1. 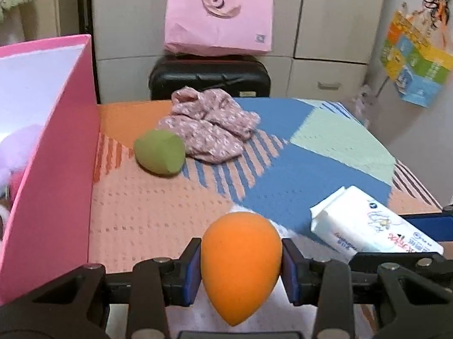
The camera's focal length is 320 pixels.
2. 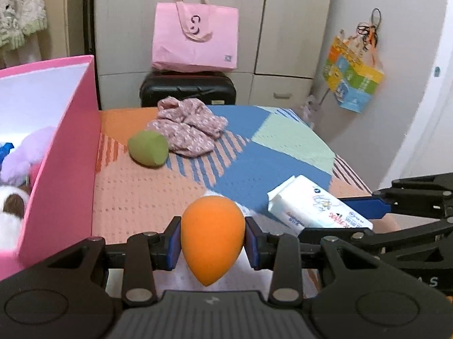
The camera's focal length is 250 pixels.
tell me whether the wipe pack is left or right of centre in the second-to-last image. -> right
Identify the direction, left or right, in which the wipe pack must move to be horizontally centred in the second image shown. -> left
